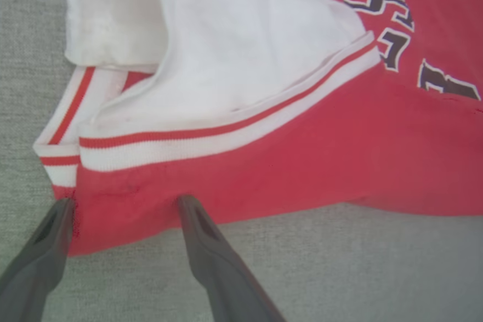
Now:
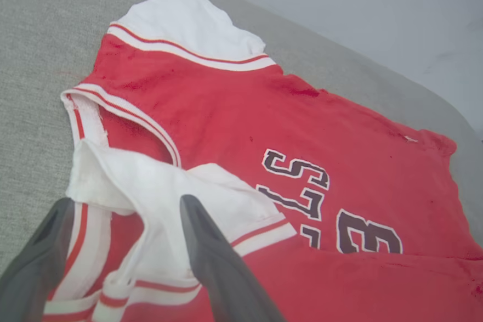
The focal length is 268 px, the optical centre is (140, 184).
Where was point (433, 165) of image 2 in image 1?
out of view
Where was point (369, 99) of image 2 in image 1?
out of view
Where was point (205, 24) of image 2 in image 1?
out of view
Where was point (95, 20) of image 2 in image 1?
out of view
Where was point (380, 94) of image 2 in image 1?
out of view
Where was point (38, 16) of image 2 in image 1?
out of view
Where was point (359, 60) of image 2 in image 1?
out of view
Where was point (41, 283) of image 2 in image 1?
on the gripper
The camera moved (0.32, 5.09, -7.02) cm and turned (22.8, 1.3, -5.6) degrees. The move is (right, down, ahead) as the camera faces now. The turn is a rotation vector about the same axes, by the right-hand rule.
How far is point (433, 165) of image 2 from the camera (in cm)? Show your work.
In image 1: out of view, so can't triangulate
Estimated depth: about 31.3 cm
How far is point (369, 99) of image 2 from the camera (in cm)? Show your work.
In image 1: out of view, so can't triangulate
Estimated depth: about 33.6 cm
